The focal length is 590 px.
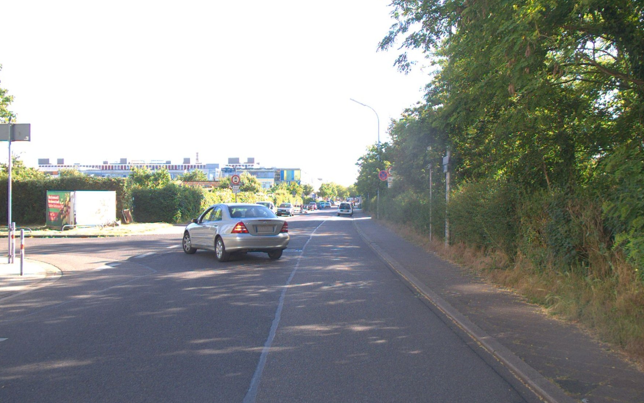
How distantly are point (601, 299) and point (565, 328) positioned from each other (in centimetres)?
58

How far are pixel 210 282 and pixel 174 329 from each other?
3.77m

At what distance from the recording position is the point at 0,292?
953 centimetres

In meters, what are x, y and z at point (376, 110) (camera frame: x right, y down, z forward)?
(4.25, -6.73, 45.61)

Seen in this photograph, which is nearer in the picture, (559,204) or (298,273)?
(559,204)

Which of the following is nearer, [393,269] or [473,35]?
[473,35]

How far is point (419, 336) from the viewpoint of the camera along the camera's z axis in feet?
21.7

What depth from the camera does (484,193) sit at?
13430 mm

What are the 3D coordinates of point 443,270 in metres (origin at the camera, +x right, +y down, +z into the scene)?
(2.53, 1.36, 12.23)

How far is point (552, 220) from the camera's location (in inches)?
381

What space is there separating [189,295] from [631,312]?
6.29 m

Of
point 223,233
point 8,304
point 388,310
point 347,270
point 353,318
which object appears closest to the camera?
point 353,318

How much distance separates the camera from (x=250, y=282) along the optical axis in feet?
34.6

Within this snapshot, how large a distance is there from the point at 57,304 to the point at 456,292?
19.9 feet

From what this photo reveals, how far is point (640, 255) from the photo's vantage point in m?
6.82

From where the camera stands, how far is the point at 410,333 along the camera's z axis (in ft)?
22.2

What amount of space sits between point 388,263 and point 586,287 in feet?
21.9

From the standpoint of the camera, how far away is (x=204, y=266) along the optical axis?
1316 cm

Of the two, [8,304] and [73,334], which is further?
[8,304]

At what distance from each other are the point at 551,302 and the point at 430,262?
572 centimetres

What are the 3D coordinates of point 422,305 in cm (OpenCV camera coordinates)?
(144, 142, 841)

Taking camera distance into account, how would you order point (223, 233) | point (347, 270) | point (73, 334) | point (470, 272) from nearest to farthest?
point (73, 334) → point (470, 272) → point (347, 270) → point (223, 233)

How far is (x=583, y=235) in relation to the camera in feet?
28.1
